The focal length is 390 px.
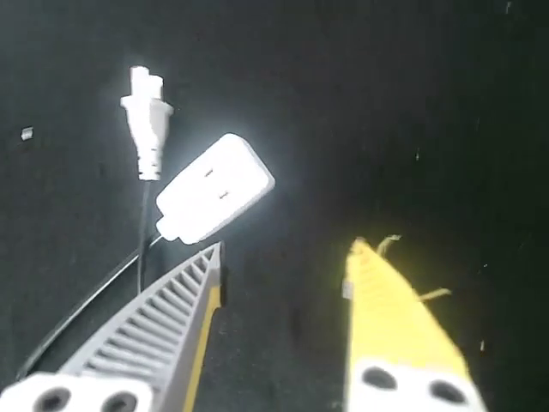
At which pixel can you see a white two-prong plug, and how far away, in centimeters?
[147, 120], 18.3 centimeters

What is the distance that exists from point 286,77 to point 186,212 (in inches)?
3.21

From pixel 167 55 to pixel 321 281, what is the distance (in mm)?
139

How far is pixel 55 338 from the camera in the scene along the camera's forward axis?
20.7 centimetres

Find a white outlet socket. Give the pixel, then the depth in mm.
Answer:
(215,188), 172 mm

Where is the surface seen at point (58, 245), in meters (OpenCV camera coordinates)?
(-0.109, 0.024, 0.207)

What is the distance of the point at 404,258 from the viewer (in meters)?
0.176

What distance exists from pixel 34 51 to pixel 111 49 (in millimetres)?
48

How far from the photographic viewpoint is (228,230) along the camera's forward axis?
0.624 ft

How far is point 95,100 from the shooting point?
0.210 metres

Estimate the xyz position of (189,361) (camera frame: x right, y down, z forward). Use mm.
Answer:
(-17, 37, 89)

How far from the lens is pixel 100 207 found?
0.203 metres

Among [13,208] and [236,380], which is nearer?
[236,380]

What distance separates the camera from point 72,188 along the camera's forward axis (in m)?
0.207

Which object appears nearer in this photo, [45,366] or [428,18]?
[428,18]

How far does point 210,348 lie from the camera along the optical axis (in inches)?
7.44

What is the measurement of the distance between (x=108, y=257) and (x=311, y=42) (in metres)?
0.148

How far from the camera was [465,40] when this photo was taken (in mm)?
178

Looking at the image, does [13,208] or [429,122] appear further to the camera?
[13,208]
